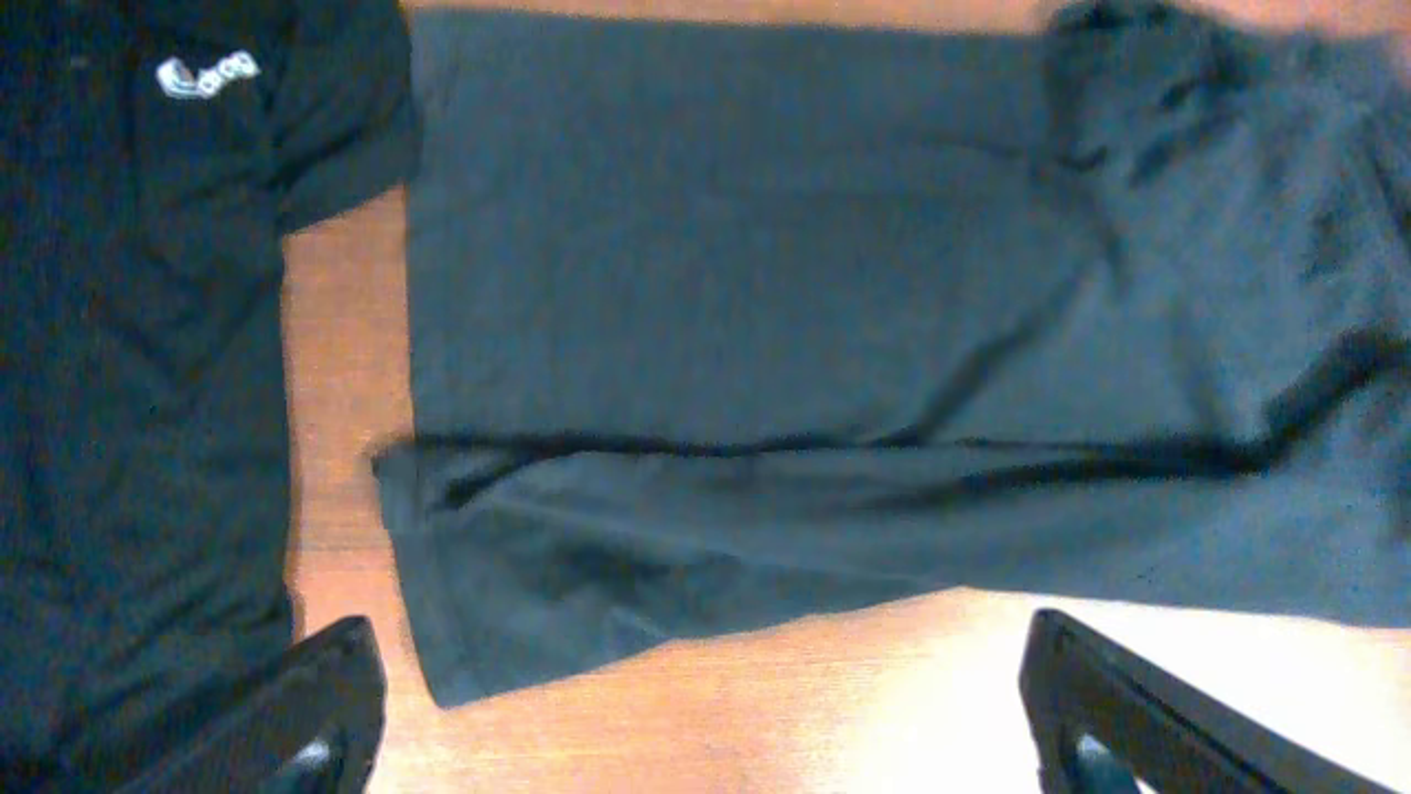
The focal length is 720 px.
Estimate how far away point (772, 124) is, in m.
0.416
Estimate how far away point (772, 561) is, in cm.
37.0
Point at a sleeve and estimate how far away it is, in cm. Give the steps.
Location: (340, 113)
Endpoints: (272, 118), (412, 109)
Size in the image = sqrt((412 - 272)**2 + (118 - 109)**2) = 140 px
True size ~ 6.9 cm
Depth = focal length * true size / size in the image = 720 * 6.9 / 140 = 35.5 cm
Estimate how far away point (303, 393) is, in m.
0.367
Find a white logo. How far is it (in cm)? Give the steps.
Location: (184, 87)
Endpoints: (157, 81), (258, 71)
Size in the image = sqrt((258 - 157)**2 + (81 - 71)**2) = 101 px
True size ~ 5.0 cm
Depth = focal length * true size / size in the image = 720 * 5.0 / 101 = 35.6 cm
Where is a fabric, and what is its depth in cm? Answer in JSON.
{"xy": [159, 184], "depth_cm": 35.3}
